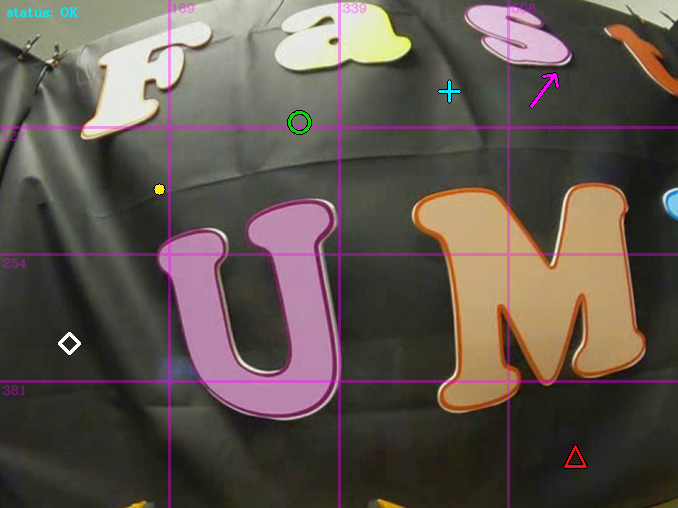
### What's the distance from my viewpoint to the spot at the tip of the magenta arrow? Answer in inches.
I'd estimate 22.4 inches.

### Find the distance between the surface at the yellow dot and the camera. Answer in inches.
Looks like 24.9 inches.

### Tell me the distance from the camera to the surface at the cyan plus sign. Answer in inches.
Maybe 22.4 inches.

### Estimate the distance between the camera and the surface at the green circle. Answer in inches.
24.0 inches.

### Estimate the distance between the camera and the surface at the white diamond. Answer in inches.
I'd say 21.5 inches.

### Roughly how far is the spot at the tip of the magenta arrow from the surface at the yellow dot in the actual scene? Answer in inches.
Somewhere around 28.6 inches.

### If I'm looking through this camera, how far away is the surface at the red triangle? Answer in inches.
Around 18.0 inches.

